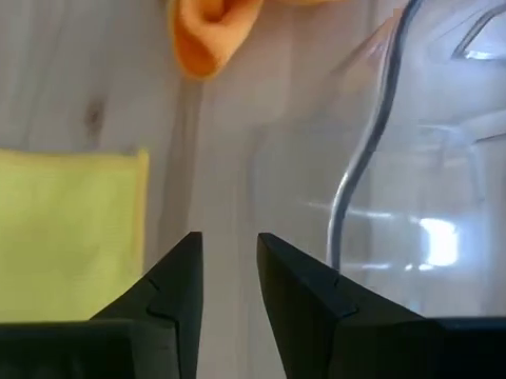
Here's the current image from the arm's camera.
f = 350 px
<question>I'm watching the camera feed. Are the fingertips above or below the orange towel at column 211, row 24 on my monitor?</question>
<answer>The fingertips appear below the orange towel at column 211, row 24 in the photo.</answer>
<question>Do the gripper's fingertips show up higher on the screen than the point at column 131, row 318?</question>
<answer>Yes.</answer>
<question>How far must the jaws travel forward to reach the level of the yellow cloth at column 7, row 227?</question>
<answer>Something like 3.5 cm.</answer>
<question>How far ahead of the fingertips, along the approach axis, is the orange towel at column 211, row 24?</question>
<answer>The orange towel at column 211, row 24: 3.8 cm.</answer>
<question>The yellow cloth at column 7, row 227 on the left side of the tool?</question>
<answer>Yes</answer>
